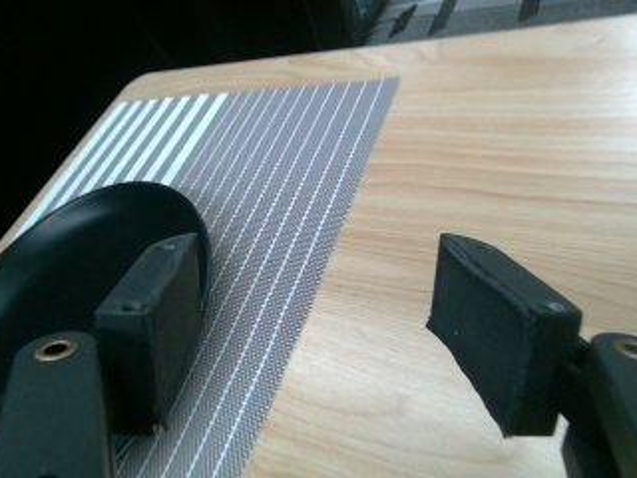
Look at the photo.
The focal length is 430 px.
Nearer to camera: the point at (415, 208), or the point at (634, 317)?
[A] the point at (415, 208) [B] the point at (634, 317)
B
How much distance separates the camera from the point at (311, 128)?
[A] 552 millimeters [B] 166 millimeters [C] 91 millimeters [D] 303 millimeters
D
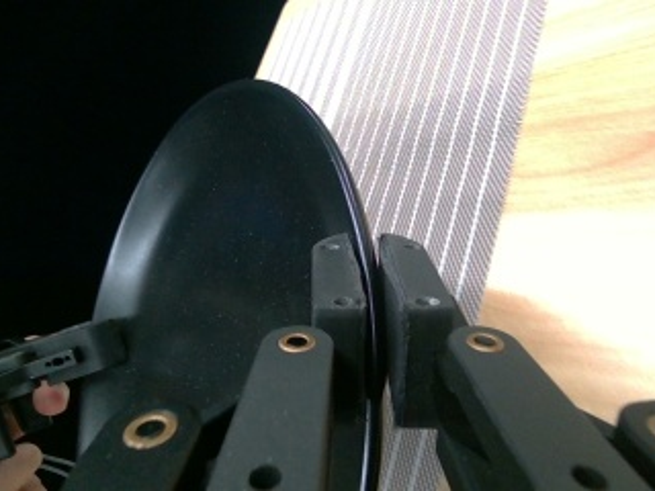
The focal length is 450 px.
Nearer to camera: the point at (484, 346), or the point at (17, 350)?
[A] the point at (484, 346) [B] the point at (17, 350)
A
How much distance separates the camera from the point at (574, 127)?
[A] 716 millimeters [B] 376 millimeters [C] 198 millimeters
C
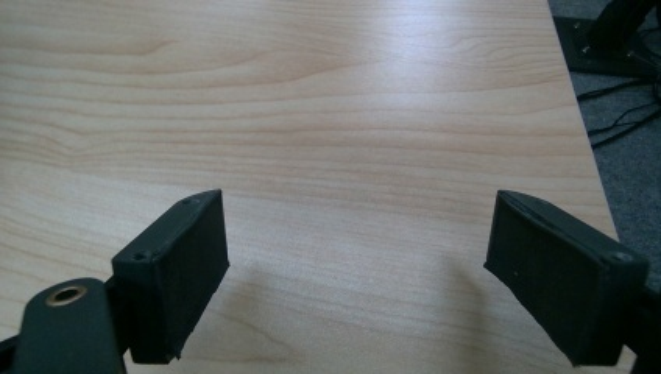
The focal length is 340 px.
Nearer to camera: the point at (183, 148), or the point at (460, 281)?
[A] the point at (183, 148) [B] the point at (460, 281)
B
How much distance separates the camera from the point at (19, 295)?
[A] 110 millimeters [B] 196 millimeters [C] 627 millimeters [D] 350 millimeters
A
